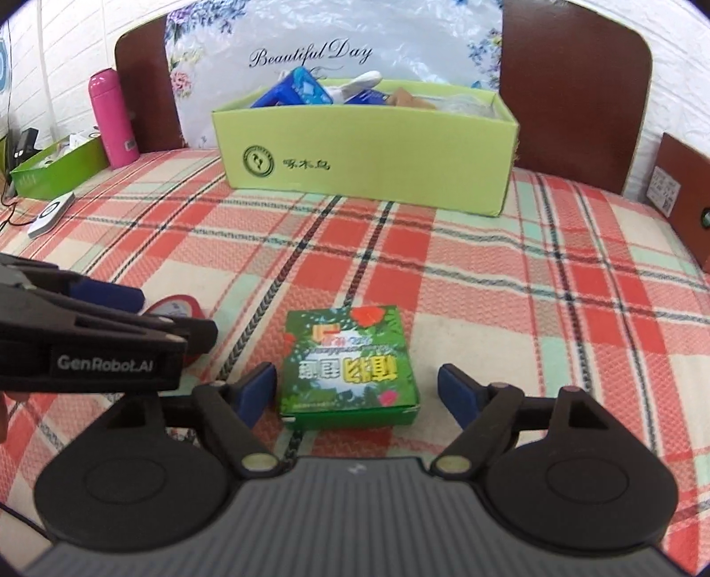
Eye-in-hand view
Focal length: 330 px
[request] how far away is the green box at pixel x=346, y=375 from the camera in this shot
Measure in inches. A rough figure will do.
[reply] That's 6in.
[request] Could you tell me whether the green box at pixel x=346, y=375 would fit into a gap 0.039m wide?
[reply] No.
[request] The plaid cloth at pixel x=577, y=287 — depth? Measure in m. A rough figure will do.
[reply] I'd estimate 0.21m.
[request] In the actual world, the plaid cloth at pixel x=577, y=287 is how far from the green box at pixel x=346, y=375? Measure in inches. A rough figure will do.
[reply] I'd say 7in.
